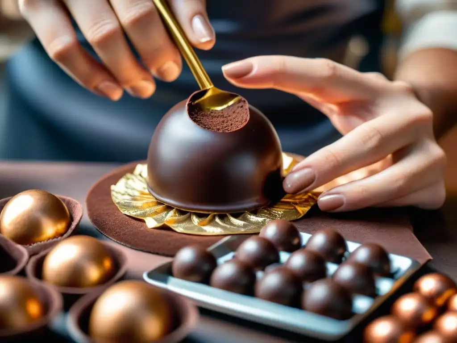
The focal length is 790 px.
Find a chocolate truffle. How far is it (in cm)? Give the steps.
Pixel: (215, 161)
Endpoints: (148, 156), (281, 164)
Size in the image = sqrt((281 - 148)^2 + (164 - 156)^2) = 133 px
True size ≈ 7.1 cm
Depth = focal length * true size / size in the image = 790 * 7.1 / 133 = 42.2 cm
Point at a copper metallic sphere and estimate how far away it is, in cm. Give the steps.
Pixel: (78, 263)
Endpoints: (42, 266), (114, 260)
Size in the image = sqrt((114 - 42)^2 + (266 - 260)^2) = 72 px
True size ≈ 3.2 cm
Depth = focal length * true size / size in the image = 790 * 3.2 / 72 = 35.1 cm
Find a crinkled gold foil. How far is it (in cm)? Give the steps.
Pixel: (201, 223)
Endpoints: (113, 201), (306, 211)
Size in the image = sqrt((306 - 113)^2 + (211 - 201)^2) = 193 px
True size ≈ 10.6 cm
Depth = focal length * true size / size in the image = 790 * 10.6 / 193 = 43.4 cm
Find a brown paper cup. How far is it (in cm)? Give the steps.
Pixel: (76, 290)
Endpoints: (29, 278), (126, 269)
Size in the image = sqrt((126 - 29)^2 + (278 - 269)^2) = 97 px
True size ≈ 4.3 cm
Depth = focal length * true size / size in the image = 790 * 4.3 / 97 = 35.0 cm
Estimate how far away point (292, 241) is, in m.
0.38
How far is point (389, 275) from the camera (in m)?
0.36
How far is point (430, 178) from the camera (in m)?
0.46
